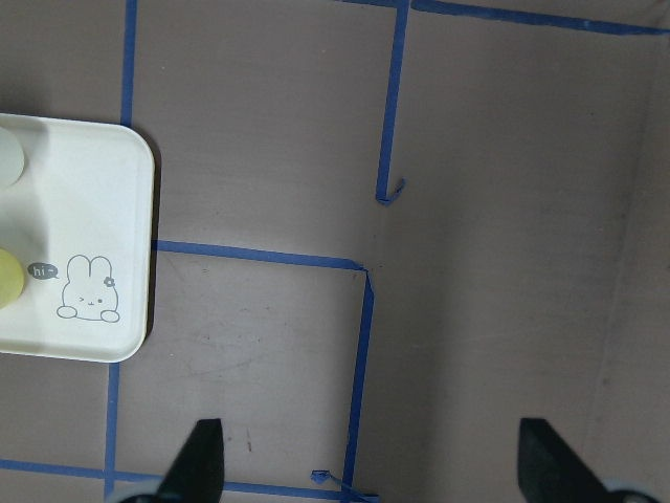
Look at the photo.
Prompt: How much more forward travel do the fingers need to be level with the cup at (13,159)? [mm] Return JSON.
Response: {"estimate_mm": 277}

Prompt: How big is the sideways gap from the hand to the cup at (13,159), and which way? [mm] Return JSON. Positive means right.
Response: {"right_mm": -300}

